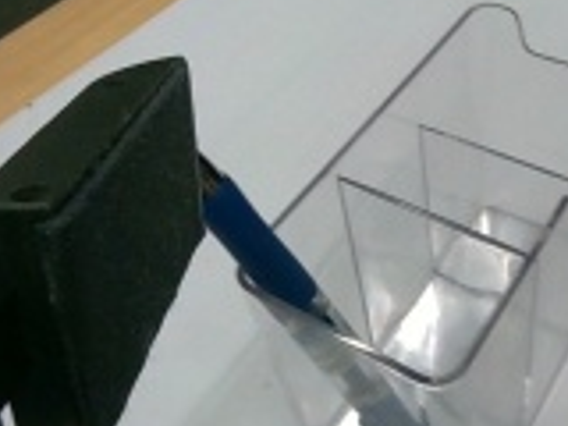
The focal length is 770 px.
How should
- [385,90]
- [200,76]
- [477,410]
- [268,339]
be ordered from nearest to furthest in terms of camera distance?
[477,410] → [268,339] → [385,90] → [200,76]

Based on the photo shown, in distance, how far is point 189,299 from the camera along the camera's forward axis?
319 millimetres

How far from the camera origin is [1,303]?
0.078 m

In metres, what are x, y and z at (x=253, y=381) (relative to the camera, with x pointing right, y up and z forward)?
(-0.009, -0.060, 0.290)

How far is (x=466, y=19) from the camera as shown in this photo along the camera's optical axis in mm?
243

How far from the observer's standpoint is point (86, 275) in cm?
8.1

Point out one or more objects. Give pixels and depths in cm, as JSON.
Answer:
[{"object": "pen", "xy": [260, 239], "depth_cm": 18.2}]

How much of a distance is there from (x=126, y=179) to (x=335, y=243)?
0.442ft

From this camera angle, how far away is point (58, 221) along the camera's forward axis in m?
0.075

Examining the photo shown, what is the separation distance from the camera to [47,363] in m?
0.081

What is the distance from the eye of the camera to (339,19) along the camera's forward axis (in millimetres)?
428

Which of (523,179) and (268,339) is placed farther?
(523,179)

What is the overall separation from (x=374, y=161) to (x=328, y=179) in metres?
0.023

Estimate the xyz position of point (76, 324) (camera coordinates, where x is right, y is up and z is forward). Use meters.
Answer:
(-0.020, -0.011, 0.080)

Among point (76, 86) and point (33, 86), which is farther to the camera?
point (33, 86)

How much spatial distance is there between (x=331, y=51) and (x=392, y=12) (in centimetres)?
4.6

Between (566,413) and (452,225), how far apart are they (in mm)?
102

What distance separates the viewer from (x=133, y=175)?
0.293 ft
